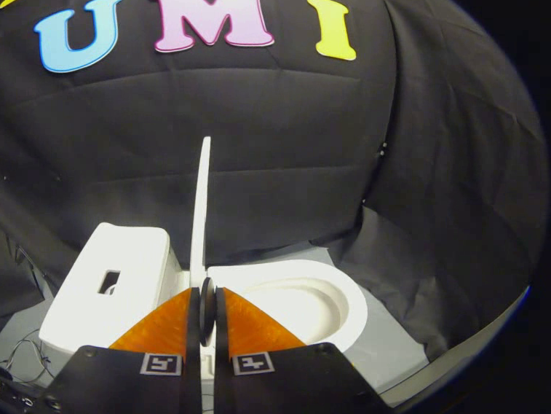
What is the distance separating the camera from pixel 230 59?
593 mm

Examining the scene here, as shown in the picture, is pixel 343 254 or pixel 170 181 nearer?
pixel 170 181

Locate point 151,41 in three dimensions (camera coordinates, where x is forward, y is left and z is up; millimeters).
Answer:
(466, 335, 586)

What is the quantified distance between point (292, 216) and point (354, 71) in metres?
0.787

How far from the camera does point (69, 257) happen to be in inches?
35.16

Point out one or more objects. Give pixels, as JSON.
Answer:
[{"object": "white lid", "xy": [201, 209]}]

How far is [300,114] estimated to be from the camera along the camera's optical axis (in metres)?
0.792

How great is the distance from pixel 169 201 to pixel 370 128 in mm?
942

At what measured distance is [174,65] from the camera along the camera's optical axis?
0.548 meters

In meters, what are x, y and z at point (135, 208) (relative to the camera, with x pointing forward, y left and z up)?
(0.846, 0.574, -0.013)

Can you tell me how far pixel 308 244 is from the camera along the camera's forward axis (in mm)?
1469

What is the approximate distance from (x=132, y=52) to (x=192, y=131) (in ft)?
1.265

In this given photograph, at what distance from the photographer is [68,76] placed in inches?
16.19

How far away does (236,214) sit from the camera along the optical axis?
1.008 metres

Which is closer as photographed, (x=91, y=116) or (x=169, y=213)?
(x=91, y=116)

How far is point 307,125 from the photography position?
0.828m

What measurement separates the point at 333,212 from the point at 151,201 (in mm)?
875

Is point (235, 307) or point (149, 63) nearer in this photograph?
point (235, 307)
